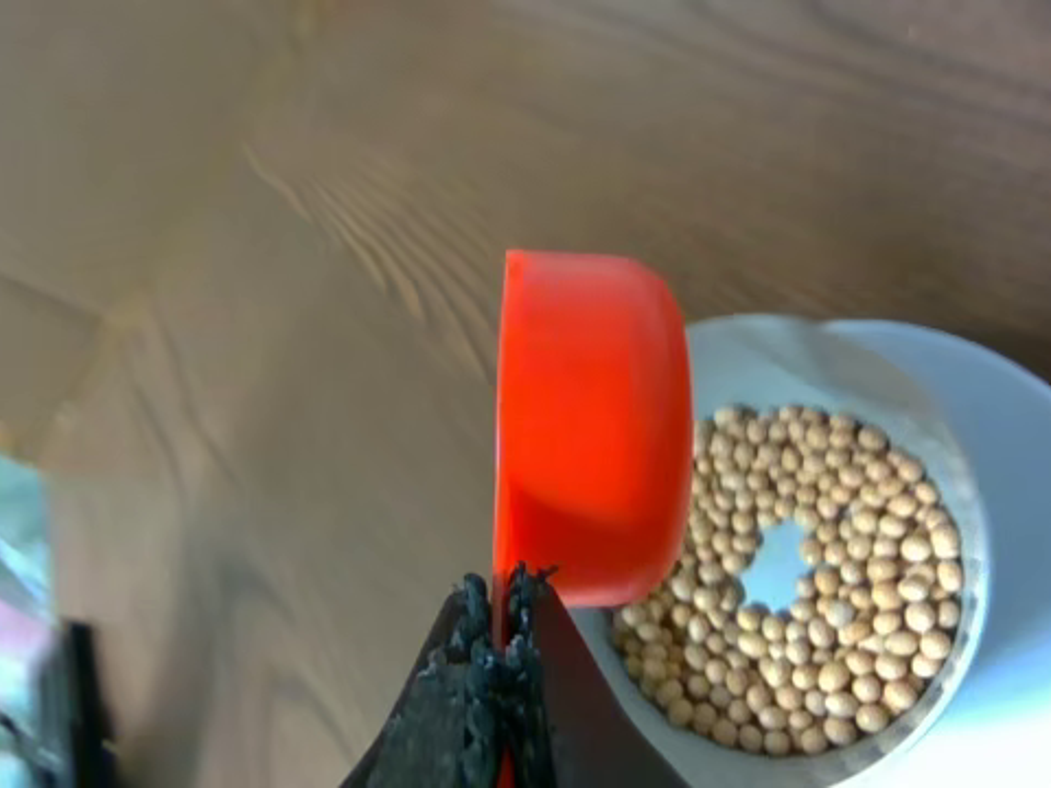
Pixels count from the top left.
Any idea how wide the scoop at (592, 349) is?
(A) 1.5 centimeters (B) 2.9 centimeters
(B)
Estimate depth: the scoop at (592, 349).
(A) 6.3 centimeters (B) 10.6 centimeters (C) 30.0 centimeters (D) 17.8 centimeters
(B)
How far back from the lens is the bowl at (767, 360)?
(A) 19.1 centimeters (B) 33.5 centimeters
(A)
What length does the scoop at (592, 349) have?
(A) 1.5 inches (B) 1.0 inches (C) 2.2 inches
(C)
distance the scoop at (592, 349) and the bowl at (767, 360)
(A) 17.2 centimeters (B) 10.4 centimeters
(B)
